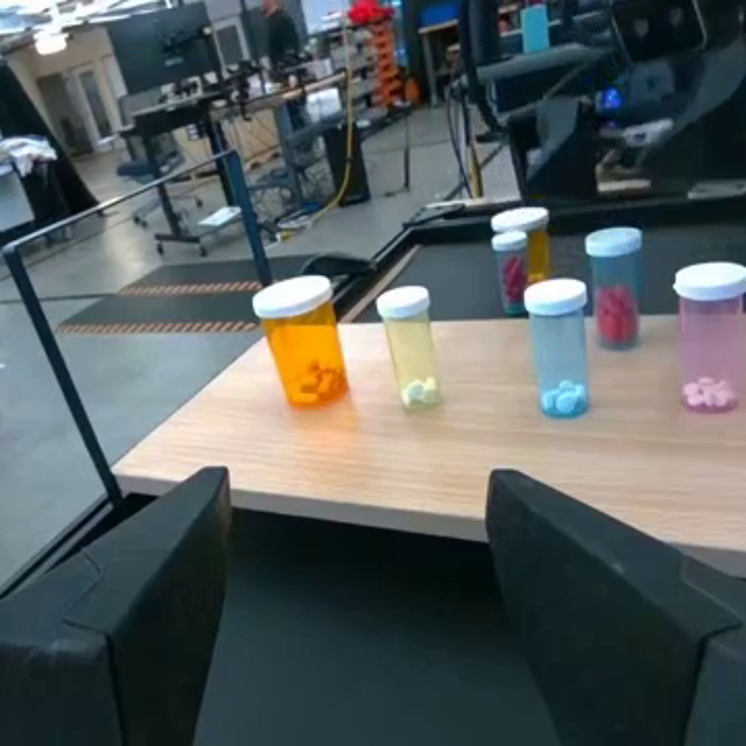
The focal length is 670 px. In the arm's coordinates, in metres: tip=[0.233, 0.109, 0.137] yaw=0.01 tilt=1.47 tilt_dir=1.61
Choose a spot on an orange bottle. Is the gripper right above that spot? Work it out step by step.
Orange bottle: at (299, 342)
Spot straight below the gripper: below the image
Error right in the image ≈ -0.031 m
Error up in the image ≈ 0.258 m
Image right, in the arm's axes = (cos(yaw), sin(yaw)) = (cos(0.01), sin(0.01)) = (1.000, 0.010)
Image up, in the arm's axes = (-sin(yaw), cos(yaw)) = (-0.010, 1.000)
Move = error right × image right + error up × image up = -0.031 × (1.000, 0.010) + 0.258 × (-0.010, 1.000) = (-0.034, 0.258) m
Target = tip + move = (0.233, 0.109) + (-0.034, 0.258) = (0.199, 0.367) m
Distance to move = √((-0.034)² + 0.258²) = 0.260 m
Lined up (within 0.02 m)? 0.260 ≥ 0.02, so no
